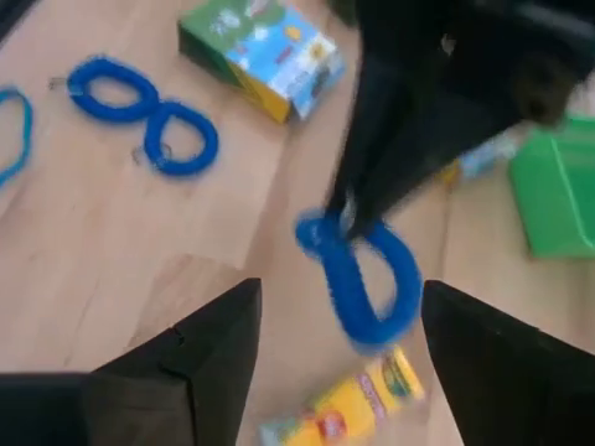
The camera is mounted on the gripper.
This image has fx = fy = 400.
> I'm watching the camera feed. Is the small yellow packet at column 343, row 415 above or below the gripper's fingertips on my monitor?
Below
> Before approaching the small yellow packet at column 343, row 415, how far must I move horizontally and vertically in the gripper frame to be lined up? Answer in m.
Right by 0.006 meters, down by 0.119 meters
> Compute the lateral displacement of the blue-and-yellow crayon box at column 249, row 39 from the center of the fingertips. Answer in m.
Left by 0.057 meters
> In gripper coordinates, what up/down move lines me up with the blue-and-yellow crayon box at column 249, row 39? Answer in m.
Up by 0.080 meters
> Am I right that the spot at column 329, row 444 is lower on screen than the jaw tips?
Yes
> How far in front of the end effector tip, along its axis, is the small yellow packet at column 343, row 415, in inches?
Approx. 2.9 inches
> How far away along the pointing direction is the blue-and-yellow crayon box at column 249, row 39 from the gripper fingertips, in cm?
Approx. 22.1 centimeters
